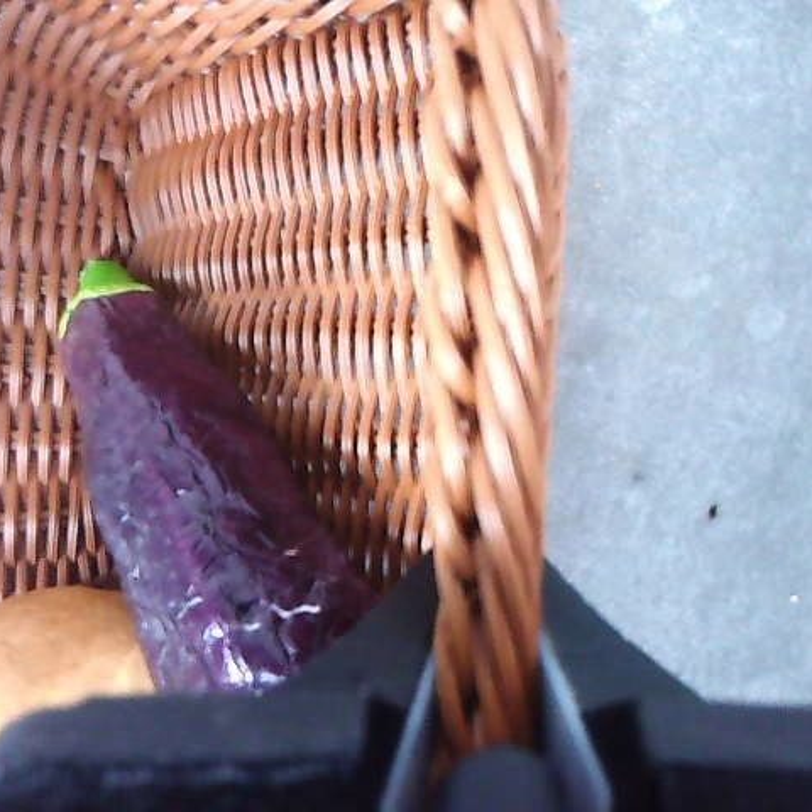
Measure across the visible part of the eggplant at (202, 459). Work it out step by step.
Real size ≈ 4.2 cm
Endpoints: (100, 527), (260, 422)
Apparent size = √((260 - 100)² + (527 - 422)²) = 191 px
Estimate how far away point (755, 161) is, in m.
0.236
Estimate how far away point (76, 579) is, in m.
0.224
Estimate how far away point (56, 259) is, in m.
0.226
